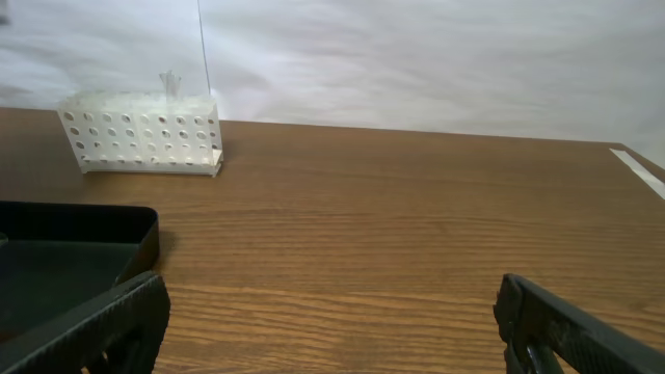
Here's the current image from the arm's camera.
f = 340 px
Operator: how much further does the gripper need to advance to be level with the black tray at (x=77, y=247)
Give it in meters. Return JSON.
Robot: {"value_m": 0.189}
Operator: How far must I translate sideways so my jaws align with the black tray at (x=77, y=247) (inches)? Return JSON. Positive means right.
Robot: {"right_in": -10.0}
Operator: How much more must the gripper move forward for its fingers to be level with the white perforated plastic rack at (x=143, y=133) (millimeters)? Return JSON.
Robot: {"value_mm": 340}
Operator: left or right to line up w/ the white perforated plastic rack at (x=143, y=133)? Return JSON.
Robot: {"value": "left"}
